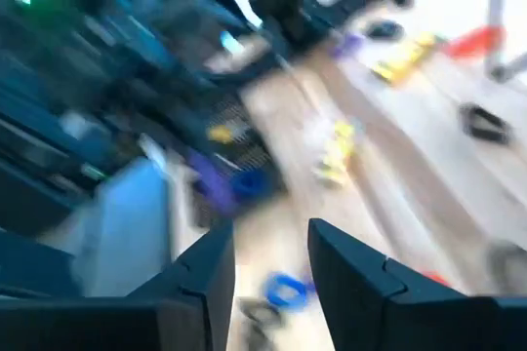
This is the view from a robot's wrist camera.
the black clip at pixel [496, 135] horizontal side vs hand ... Right
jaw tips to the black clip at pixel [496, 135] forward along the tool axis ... 0.248 metres
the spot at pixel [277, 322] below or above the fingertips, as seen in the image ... Below
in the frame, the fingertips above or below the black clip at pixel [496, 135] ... Below
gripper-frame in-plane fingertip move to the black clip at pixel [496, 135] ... Right by 0.267 metres, then down by 0.024 metres
